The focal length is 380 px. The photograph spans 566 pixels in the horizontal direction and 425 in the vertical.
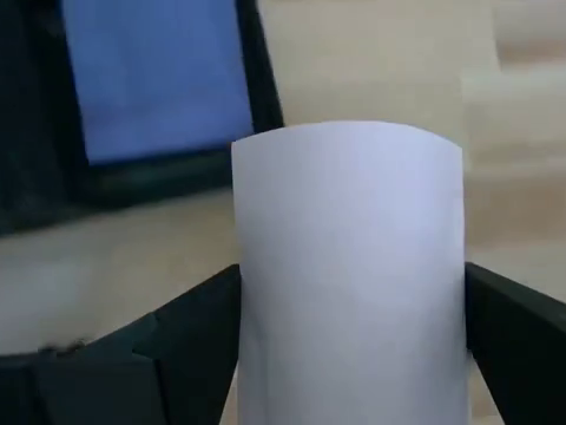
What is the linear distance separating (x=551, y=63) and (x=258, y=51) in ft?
0.512

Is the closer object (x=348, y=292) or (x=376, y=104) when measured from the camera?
(x=348, y=292)

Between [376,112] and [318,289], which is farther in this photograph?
[376,112]

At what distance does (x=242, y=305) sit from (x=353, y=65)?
0.143 meters

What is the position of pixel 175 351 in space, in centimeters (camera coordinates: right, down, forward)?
(-1.7, 2.3, 6.4)

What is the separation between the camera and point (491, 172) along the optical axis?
0.618 feet

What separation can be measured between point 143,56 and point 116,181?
0.190 ft

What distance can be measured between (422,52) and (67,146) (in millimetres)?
173

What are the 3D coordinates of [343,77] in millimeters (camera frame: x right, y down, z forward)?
(31, -68, 190)

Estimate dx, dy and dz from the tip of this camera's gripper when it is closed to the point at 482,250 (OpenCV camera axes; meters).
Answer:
(0.081, 0.000, 0.079)

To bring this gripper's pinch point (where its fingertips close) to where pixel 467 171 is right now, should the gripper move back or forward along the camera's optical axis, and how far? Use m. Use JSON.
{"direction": "forward", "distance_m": 0.081}

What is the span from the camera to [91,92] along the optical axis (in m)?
0.176

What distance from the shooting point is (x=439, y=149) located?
9.2cm

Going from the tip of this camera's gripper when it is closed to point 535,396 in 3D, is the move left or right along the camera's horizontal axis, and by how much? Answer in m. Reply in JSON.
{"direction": "right", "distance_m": 0.027}

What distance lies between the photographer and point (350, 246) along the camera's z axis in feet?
0.270

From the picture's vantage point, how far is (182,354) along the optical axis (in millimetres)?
66

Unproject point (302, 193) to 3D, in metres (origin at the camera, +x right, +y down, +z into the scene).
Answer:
(0.004, -0.004, 0.084)

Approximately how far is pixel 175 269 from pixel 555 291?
0.194m

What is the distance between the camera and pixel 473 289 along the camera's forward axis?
0.091 meters

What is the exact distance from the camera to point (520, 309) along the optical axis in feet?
0.238

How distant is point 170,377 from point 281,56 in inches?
6.51

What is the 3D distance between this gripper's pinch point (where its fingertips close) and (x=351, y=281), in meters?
0.027

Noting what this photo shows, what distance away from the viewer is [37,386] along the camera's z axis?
1.49 inches

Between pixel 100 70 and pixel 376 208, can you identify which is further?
pixel 100 70

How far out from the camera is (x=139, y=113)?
0.583ft
